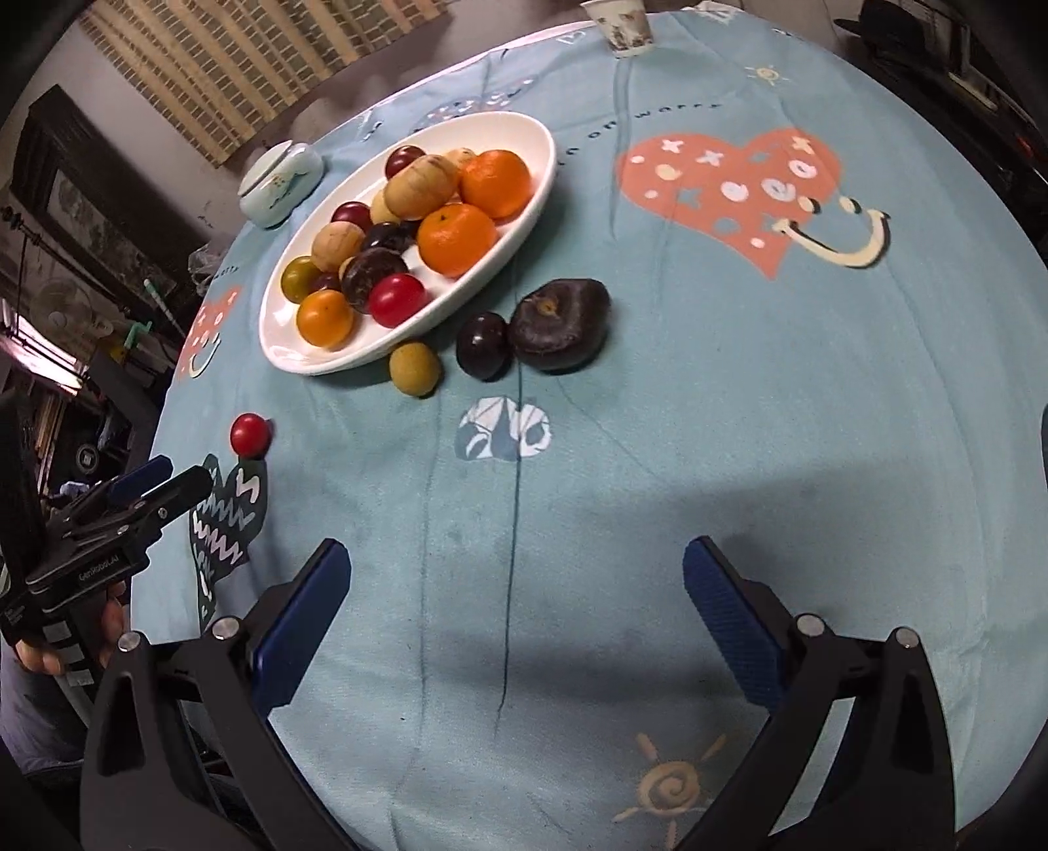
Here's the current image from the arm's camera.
Operator: Which one would be bigger if you held them side by side, the dark purple fruit at [558, 326] or the speckled yellow fruit at [412, 361]?
Robot: dark purple fruit
Operator: Tell me whether the dark purple fruit at [558, 326] has to head closer to the camera or farther from the camera to reach the plate at [482, 131].
Robot: farther
Operator: If the speckled yellow fruit at [412, 361] stays put, which way does the red fruit at [249, 435] go to reach it, right or left?
Robot: right
Operator: Compared to the plate at [482, 131], is the red fruit at [249, 435] more to the left or to the right in this photo?
Robot: left
Operator: Regarding the picture, is the red fruit at [249, 435] down or up from the red tomato at [398, 296]?
Robot: down
Operator: The speckled yellow fruit at [412, 361] stays where it is. Does the plate at [482, 131] need to move up or down in the image to get there?
Robot: down
Operator: For the dark purple fruit at [558, 326] to reach the location of the red tomato at [398, 296], what distances along the camera's left/right, up/down and forward/back are needed? (in cm) Round it. Count left and up and forward as positive.
Robot: 8, 3, 4
